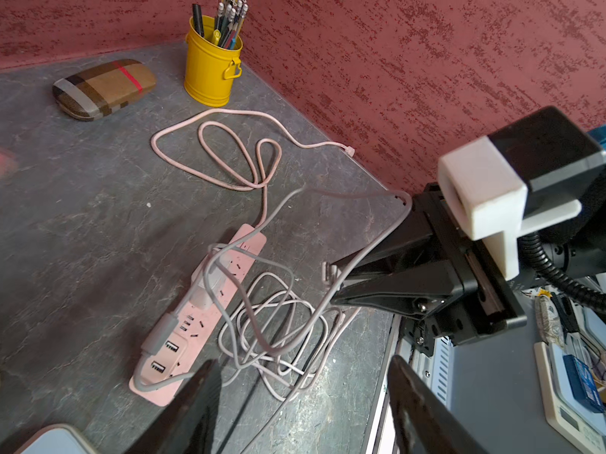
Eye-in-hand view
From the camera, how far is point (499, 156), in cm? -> About 10.4 centimetres.
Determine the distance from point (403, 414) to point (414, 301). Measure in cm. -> About 12.0 centimetres.
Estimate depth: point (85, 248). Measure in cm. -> About 31.0 centimetres.
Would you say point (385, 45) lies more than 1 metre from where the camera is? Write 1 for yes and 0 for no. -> 0
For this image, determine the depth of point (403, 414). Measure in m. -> About 0.081 metres.
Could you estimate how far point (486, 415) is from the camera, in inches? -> About 17.8 inches.
